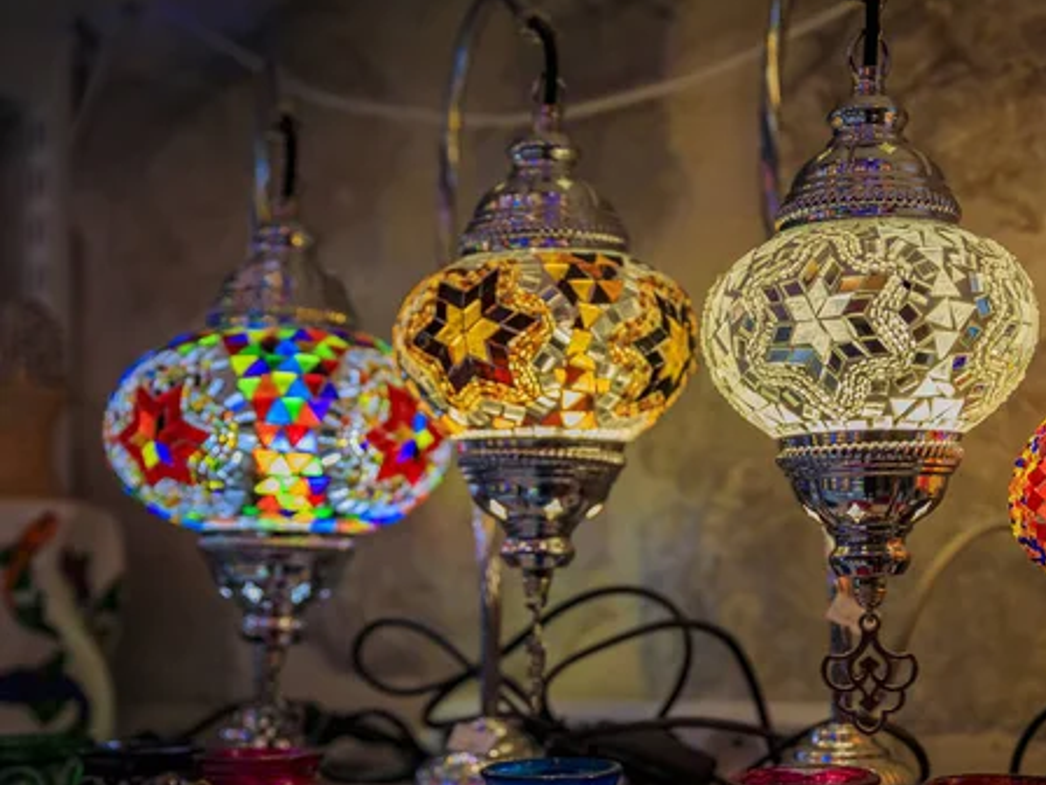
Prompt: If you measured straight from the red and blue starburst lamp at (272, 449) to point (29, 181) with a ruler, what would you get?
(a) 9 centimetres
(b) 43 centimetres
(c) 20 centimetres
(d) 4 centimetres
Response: (b)

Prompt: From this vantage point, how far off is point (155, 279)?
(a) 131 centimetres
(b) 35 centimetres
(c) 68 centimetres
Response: (a)

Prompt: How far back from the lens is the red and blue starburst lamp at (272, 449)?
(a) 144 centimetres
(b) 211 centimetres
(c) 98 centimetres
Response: (c)

